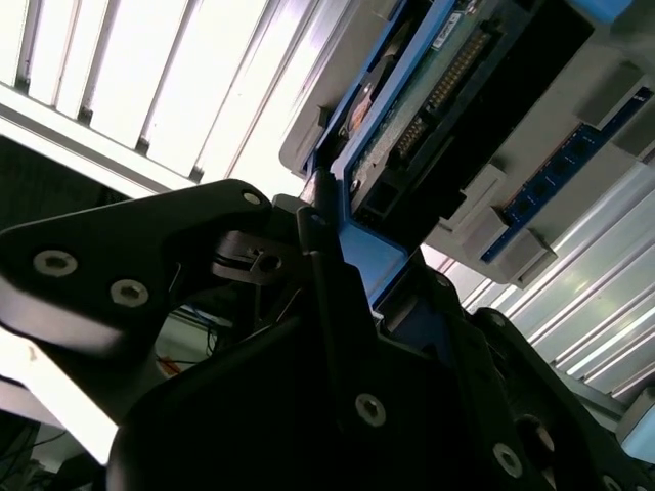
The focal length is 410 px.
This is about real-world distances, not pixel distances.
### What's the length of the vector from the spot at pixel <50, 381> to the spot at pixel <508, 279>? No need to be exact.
Somewhere around 29 centimeters.

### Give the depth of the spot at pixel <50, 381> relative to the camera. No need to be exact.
Somewhere near 7 centimeters.

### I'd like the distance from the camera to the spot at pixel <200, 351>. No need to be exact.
The camera is 133 centimeters from the spot at pixel <200, 351>.

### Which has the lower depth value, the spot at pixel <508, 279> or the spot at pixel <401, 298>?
The spot at pixel <401, 298> is closer to the camera.

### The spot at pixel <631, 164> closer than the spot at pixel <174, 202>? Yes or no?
No

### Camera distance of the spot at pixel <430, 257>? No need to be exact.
Depth: 32 centimeters.

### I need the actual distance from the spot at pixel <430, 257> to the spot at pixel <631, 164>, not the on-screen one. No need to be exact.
Close to 15 centimeters.

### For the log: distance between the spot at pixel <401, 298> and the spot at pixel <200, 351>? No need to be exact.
approx 132 centimeters

